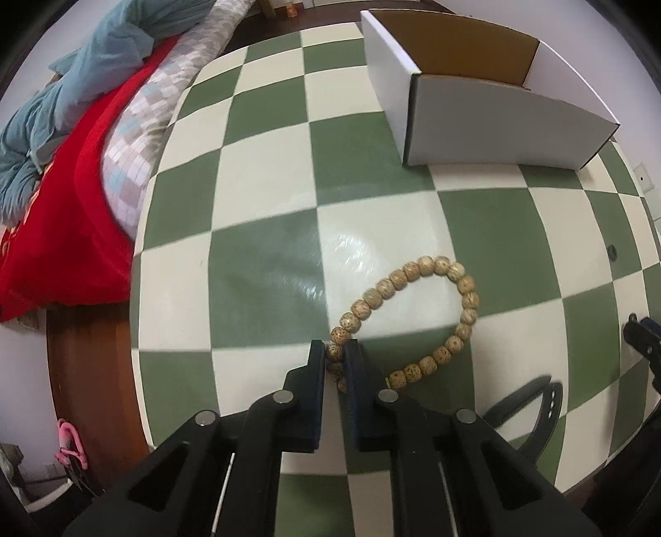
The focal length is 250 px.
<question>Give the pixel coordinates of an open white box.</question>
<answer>(488, 95)</answer>
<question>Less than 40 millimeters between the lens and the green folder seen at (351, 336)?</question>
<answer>I don't see the green folder anywhere in the frame.</answer>
